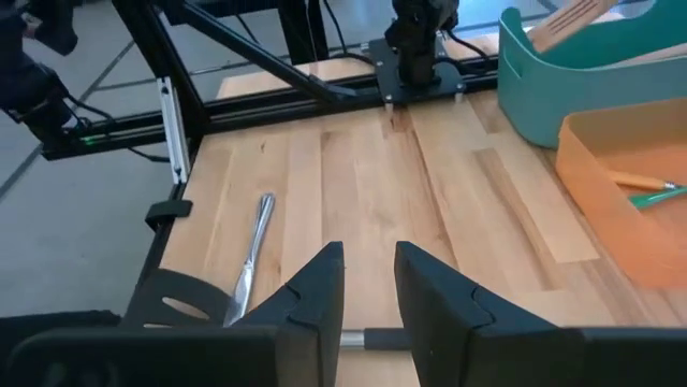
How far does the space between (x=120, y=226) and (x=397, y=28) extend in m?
1.652

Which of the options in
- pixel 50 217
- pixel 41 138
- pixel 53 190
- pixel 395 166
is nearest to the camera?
pixel 395 166

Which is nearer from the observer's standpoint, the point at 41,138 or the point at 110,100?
the point at 41,138

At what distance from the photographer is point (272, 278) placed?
0.375m

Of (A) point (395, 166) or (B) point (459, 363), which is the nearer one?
(B) point (459, 363)

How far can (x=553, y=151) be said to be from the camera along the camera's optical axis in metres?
0.435

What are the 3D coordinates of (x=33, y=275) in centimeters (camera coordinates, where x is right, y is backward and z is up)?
(-134.4, -150.7, -35.3)

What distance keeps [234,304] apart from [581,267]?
343 millimetres

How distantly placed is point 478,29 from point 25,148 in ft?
10.595

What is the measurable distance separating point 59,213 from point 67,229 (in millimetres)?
165

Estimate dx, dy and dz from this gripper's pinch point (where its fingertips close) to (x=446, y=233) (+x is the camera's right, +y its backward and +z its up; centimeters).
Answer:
(10.4, -27.0, -2.4)

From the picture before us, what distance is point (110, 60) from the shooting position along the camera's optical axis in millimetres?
3067

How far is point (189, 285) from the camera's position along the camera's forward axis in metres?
0.351

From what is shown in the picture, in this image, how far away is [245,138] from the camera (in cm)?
55.3

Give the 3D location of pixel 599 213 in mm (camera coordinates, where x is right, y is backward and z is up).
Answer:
(254, -338, -18)

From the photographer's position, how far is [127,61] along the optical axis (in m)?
3.033

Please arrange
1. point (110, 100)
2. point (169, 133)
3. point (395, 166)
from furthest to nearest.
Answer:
point (110, 100) > point (169, 133) > point (395, 166)

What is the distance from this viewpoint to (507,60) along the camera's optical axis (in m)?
0.440

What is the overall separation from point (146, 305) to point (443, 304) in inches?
13.22

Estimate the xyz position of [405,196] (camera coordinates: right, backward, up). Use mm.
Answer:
(78, -424, -1)

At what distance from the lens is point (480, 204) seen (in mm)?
398

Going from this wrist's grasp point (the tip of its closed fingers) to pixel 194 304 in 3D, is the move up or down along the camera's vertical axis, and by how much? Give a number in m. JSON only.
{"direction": "down", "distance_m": 0.088}

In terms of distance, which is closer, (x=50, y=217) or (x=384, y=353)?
(x=384, y=353)

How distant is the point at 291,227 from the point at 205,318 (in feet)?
0.444

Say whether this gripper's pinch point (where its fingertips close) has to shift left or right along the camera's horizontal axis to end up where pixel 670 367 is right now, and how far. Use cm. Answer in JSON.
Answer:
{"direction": "right", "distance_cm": 2.4}

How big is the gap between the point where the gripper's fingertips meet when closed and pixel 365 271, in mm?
262

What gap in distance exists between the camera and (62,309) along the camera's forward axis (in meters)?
1.368
